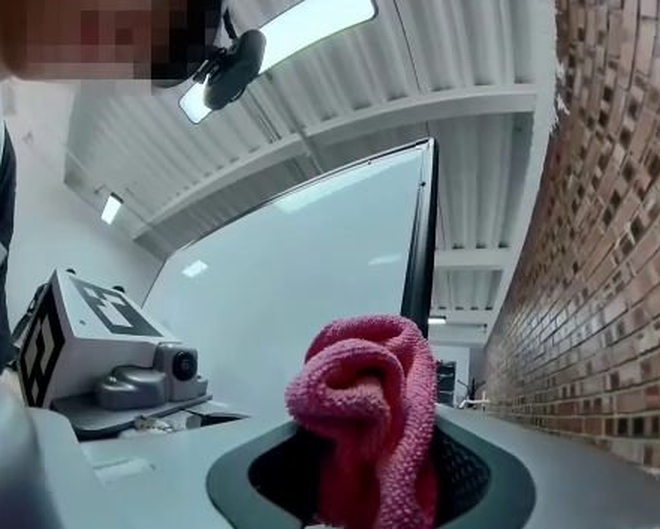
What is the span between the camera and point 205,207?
2635 millimetres

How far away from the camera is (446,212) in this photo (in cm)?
167.9

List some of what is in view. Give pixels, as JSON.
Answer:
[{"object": "cloth", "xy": [365, 397]}]

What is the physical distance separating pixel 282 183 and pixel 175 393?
206.3 cm

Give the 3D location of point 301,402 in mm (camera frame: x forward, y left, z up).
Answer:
(66, 11, -44)

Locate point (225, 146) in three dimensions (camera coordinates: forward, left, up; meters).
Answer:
(1.807, 0.890, 0.986)

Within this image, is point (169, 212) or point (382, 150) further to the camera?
point (169, 212)

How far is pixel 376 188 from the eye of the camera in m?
0.27

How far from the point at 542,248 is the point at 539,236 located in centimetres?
8.2

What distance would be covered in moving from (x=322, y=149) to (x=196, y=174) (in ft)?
4.63

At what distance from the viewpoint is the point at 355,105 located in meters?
1.27

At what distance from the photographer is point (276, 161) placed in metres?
1.60

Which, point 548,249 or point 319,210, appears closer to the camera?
point 319,210

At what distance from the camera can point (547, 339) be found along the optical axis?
703 millimetres

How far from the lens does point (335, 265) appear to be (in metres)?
0.24

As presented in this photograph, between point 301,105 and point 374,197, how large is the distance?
57.92 inches

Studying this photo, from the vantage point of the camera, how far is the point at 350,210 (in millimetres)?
277

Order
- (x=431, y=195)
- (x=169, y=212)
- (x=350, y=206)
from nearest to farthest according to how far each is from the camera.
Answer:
(x=431, y=195) < (x=350, y=206) < (x=169, y=212)
